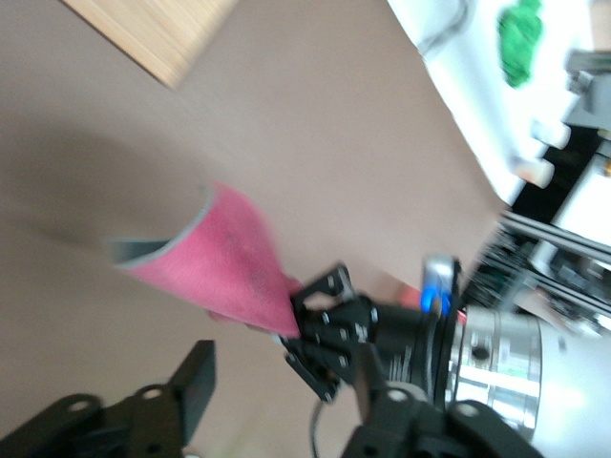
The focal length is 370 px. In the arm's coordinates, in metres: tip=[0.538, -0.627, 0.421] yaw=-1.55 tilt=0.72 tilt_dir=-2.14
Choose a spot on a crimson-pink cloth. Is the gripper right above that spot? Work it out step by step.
Crimson-pink cloth: pixel (221, 266)
Spot straight below the gripper: (194, 269)
Offset right in the image ≈ 0.018 m
Offset up in the image ≈ -0.004 m
Image right, in the arm's axes = (cos(yaw), sin(yaw)) = (cos(-1.55), sin(-1.55)) = (0.021, -1.000)
Image up, in the arm's axes = (-sin(yaw), cos(yaw)) = (1.000, 0.021)
Move = offset right · image right + offset up · image up = 0.018 · (0.021, -1.000) + (-0.004) · (1.000, 0.021) = (-0.004, -0.018) m
New position = tip + move = (0.538, -0.627) + (-0.004, -0.018) = (0.534, -0.645) m
Distance to move = √((-0.004)² + (-0.018)²) = 0.018 m
Lined up (within 0.02 m)? 0.018 < 0.02, so yes
